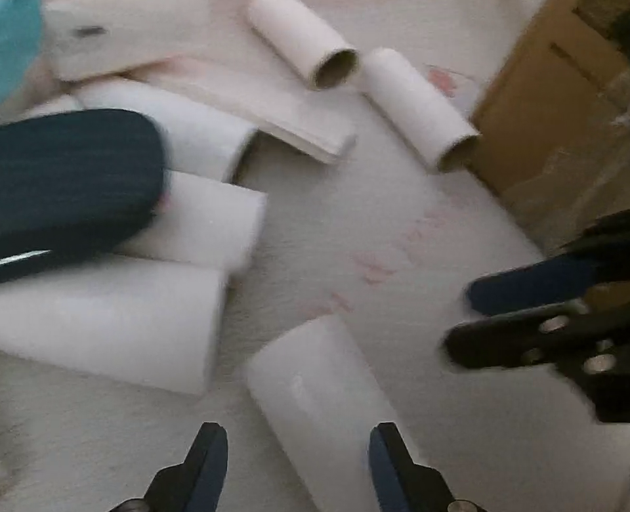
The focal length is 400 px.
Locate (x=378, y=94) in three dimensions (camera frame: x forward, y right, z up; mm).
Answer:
(272, 45, 117)

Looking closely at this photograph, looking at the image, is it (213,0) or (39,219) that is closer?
(39,219)

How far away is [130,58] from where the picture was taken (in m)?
0.186

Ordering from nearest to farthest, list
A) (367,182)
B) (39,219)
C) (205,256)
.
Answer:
1. (39,219)
2. (205,256)
3. (367,182)

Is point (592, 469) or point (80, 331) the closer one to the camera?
point (80, 331)

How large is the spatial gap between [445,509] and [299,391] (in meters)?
0.072

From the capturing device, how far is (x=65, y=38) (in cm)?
15.8

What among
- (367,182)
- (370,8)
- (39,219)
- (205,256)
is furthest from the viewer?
(370,8)

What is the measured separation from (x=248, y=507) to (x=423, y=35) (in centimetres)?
43.6

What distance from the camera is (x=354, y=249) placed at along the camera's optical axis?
206 mm

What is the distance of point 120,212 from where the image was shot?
12.4 centimetres

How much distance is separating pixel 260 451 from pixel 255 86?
0.663 feet

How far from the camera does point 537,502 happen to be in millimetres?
175

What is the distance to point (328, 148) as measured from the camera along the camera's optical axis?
217 millimetres

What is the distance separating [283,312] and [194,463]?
96mm

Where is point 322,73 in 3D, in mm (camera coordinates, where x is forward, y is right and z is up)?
(275, 6, 134)

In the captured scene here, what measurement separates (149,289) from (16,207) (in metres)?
0.058

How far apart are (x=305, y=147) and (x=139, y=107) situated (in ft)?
0.295

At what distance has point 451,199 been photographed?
0.836 ft

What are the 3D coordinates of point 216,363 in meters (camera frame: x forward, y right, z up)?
(0.158, -0.041, -0.043)

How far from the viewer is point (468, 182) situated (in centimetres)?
27.3

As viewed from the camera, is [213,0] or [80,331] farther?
[213,0]

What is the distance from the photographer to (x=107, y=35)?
17.2cm
